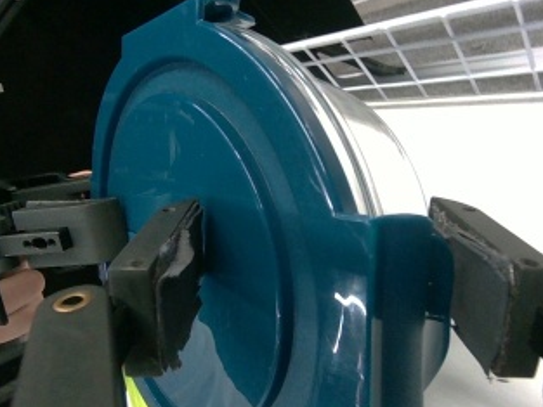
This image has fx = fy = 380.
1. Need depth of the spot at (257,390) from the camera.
It's 93 mm away.
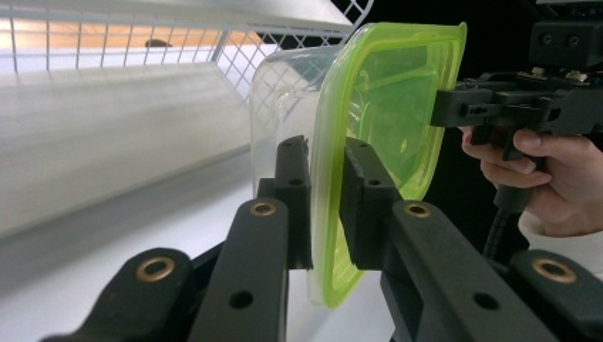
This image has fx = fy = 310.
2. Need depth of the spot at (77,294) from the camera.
It's 234 mm away.
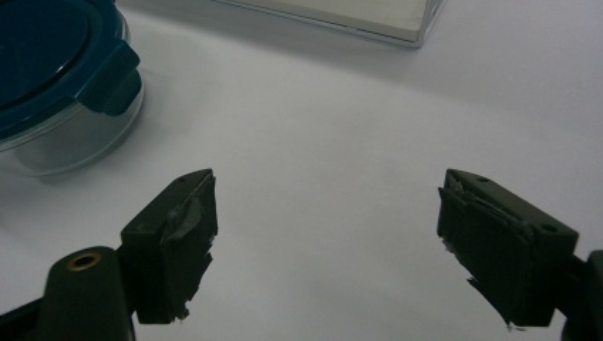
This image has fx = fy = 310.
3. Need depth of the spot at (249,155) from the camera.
It's 217 mm away.
